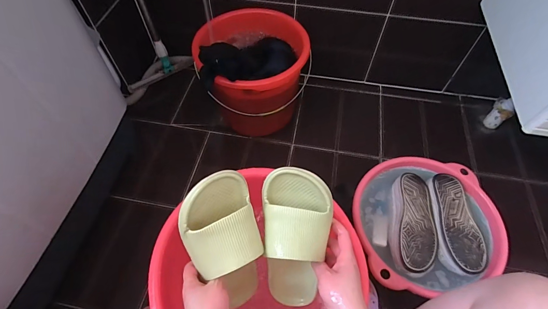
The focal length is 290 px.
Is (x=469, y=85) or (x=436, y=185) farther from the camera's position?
(x=469, y=85)

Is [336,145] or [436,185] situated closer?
[436,185]

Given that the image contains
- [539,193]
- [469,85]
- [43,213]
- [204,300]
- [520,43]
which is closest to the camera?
[204,300]

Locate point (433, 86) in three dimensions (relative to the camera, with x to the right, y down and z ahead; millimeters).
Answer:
(620, -264, 1122)

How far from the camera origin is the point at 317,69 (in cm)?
124.2

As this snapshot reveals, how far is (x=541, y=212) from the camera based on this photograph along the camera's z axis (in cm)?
89.2

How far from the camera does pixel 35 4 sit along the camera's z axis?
1.727 feet

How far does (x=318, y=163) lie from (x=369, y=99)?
0.37m

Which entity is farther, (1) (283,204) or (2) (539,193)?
(2) (539,193)

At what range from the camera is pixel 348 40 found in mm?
1134

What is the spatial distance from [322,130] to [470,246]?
58.5 cm

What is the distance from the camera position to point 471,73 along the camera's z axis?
1082 mm

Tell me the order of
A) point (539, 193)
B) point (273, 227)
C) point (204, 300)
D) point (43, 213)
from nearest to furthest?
point (204, 300), point (273, 227), point (43, 213), point (539, 193)

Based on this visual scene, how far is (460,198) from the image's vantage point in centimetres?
73.6

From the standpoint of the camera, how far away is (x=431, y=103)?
3.585 feet

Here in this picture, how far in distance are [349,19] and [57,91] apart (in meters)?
0.97

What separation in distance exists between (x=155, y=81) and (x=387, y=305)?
107.4 cm

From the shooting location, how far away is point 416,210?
2.377 feet

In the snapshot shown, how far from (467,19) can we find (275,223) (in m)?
0.96

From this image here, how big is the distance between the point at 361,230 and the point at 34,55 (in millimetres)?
769

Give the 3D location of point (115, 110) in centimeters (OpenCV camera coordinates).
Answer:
(-43.8, -12.1, 79.9)

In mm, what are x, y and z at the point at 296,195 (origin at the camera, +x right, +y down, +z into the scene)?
(34, 64, 446)

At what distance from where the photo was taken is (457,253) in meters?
0.67
